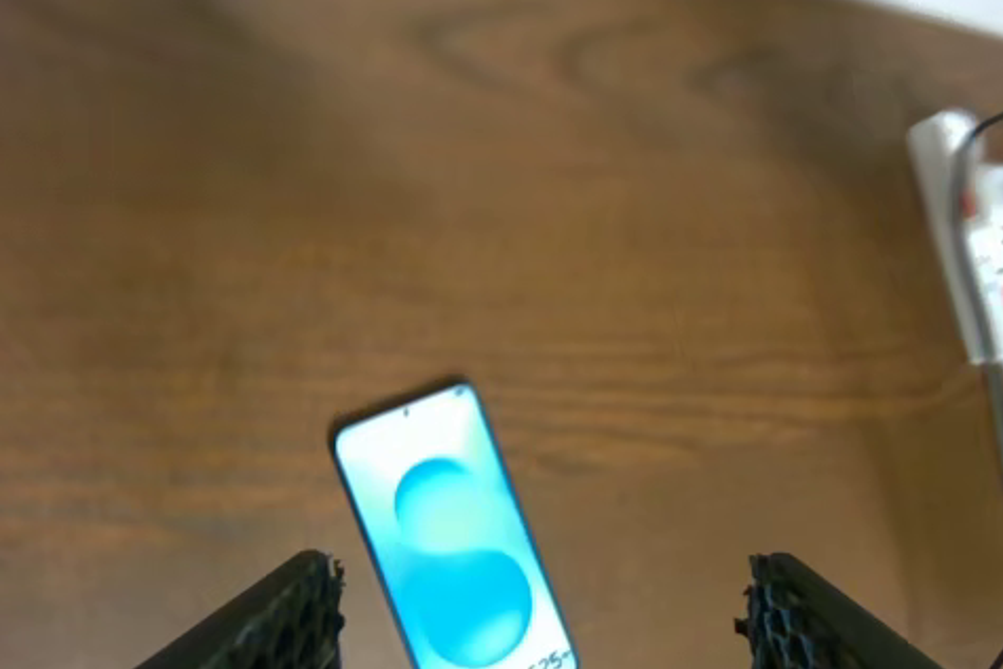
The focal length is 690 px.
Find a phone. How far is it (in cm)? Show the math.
Location: (417, 452)
Edges: (384, 586), (529, 532)
Size in pixels = √((529 - 384)² + (586 - 532)²) = 155 px
Actual size ≈ 7.4 cm
Distance = focal length × actual size / size in pixels = 690 × 7.4 / 155 = 32.9 cm
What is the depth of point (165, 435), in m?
0.287
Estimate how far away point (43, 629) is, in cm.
25.6
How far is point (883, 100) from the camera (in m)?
0.567
